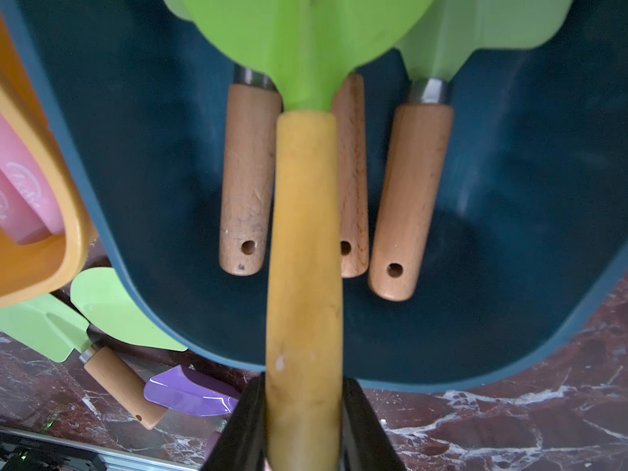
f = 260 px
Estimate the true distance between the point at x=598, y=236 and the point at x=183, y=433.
40.2cm
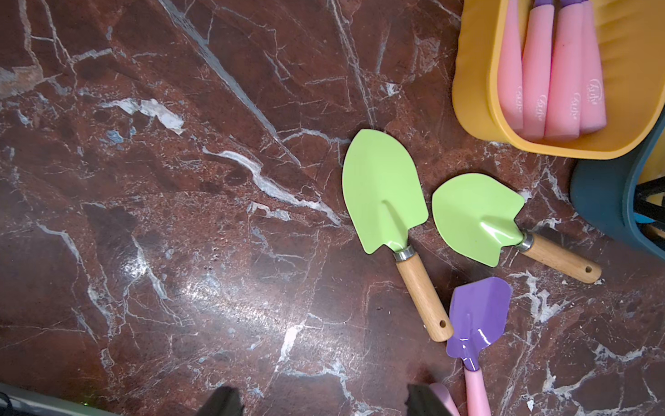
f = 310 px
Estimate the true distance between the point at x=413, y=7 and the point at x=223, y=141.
18.5cm
